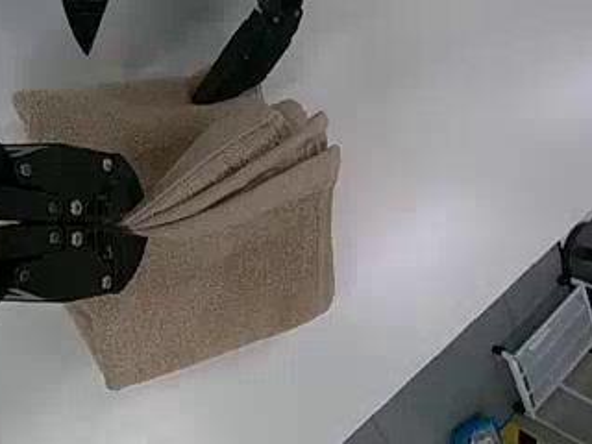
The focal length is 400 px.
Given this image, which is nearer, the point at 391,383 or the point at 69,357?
the point at 69,357

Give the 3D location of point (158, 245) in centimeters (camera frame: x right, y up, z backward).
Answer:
(-9.8, -1.6, -28.1)

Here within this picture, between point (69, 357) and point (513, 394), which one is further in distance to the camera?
point (513, 394)

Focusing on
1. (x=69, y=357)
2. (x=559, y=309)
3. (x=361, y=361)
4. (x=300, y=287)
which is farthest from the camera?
(x=559, y=309)

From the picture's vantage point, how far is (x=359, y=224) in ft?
1.30

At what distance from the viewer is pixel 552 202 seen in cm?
52.2

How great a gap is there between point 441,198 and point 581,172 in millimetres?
246

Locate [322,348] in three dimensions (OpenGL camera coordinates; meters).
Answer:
(0.026, -0.125, -0.399)

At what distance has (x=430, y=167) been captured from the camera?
42.6 cm

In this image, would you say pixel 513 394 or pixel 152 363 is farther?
pixel 513 394

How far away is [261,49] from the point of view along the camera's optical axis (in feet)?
0.90

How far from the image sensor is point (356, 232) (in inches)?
15.65

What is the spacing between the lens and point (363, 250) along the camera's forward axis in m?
0.40

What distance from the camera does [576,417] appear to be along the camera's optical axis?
182.6cm

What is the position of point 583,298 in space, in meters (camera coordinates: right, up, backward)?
(1.365, -0.365, -1.944)

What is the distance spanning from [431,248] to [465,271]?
6.1 centimetres

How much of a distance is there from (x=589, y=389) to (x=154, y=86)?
2.35 m

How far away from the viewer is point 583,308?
195.8cm

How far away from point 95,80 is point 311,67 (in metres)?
0.18

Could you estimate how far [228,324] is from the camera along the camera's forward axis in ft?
1.08

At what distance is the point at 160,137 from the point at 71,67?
0.252ft

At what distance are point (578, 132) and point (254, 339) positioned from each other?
487 millimetres

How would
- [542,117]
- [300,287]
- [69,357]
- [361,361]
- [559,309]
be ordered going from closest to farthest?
[69,357] → [300,287] → [361,361] → [542,117] → [559,309]
